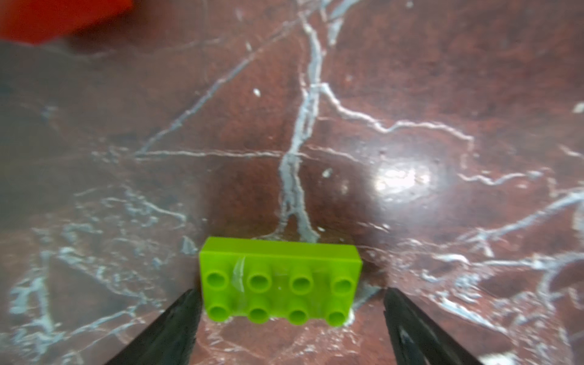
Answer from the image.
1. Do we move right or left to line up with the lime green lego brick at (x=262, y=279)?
The answer is left.
